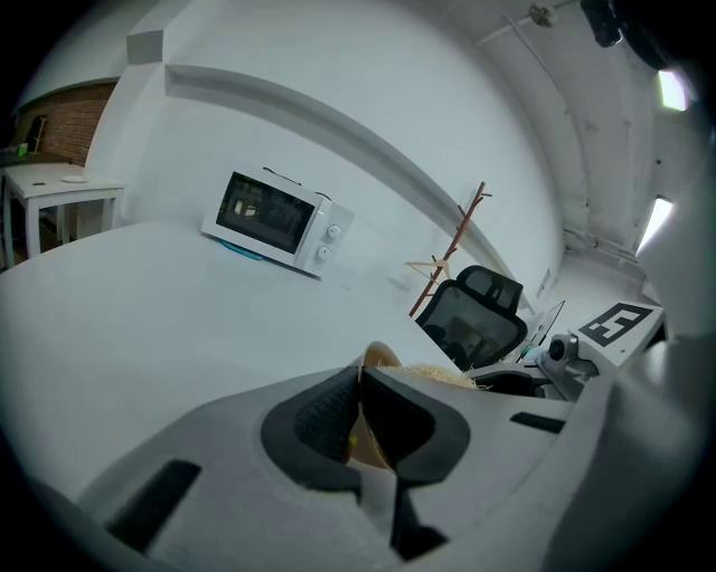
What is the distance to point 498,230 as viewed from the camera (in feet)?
3.969

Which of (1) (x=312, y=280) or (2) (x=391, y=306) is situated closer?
(1) (x=312, y=280)

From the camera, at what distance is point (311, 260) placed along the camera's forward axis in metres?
0.522

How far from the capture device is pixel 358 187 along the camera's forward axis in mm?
917

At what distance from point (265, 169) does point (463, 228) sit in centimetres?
117.0

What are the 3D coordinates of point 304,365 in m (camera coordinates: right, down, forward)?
(-0.075, 0.115, 0.223)

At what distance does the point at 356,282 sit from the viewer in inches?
31.39

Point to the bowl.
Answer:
(380, 359)

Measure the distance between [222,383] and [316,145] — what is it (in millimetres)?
1084

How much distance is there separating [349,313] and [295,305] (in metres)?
0.155

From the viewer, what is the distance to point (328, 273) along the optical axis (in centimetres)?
71.8

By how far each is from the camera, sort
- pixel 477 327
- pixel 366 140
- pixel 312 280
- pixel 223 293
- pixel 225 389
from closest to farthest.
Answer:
pixel 225 389, pixel 223 293, pixel 312 280, pixel 477 327, pixel 366 140

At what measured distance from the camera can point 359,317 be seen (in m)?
0.461

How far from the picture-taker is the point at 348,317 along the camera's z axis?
42.9cm

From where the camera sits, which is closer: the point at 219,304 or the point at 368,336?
the point at 219,304

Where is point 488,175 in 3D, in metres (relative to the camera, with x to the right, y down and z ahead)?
(1.015, -0.857, 0.976)

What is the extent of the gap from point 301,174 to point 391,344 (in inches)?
37.11

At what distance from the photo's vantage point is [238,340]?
20.1 cm
